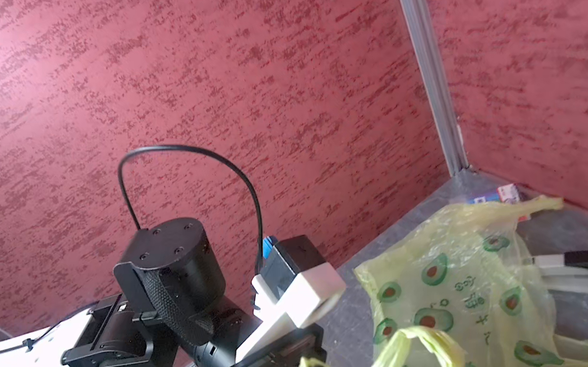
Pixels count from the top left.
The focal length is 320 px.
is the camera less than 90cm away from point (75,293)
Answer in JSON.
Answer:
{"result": true}
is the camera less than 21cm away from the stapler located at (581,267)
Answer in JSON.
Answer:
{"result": false}
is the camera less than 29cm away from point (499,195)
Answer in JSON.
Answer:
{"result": false}
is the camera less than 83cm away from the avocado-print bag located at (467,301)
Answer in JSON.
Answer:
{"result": true}
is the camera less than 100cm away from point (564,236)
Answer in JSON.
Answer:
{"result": true}
